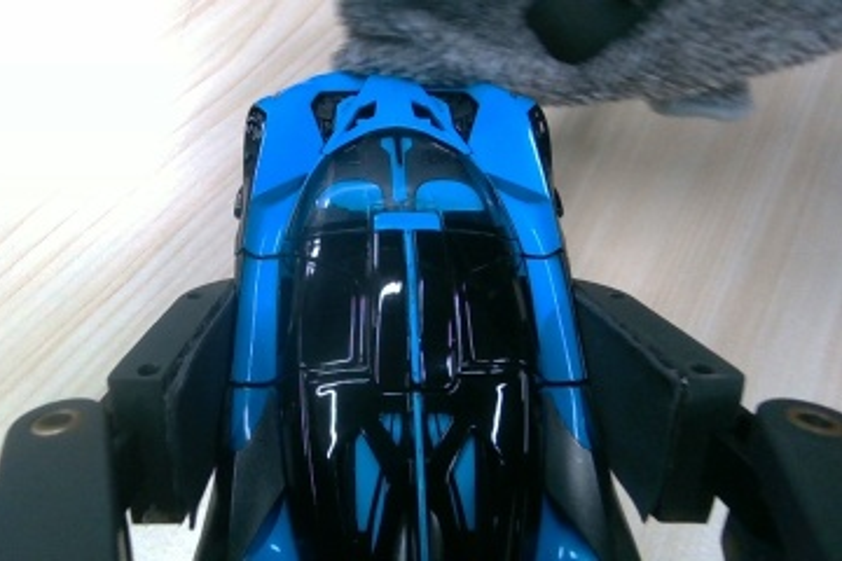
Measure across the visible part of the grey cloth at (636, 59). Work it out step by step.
True size ~ 11.5 cm
Opposite edges: (335, 59), (810, 59)
Size in pixels = 810 - 335 = 475 px
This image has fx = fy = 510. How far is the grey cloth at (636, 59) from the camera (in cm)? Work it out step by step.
Distance from the camera = focal length * true size / size in pixels = 510 * 11.5 / 475 = 12.3 cm
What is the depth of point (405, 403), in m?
0.072
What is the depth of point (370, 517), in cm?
6.7
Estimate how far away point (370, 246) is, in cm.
8.3
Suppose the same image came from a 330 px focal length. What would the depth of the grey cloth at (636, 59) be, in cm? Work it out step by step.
Distance from the camera = focal length * true size / size in pixels = 330 * 11.5 / 475 = 8.0 cm
